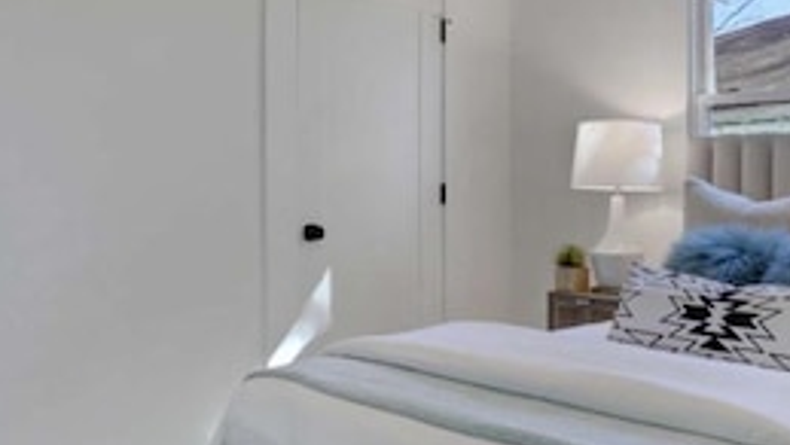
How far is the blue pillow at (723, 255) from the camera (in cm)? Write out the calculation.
Edges: (674, 244), (772, 259)
True span ≈ 30.2 cm
Span in pixels = √((772 − 674)² + (259 − 244)²) = 99 px
Focal length ≈ 950 px
Depth = focal length × true span / span in pixels = 950 × 30.2 / 99 = 289.8 cm
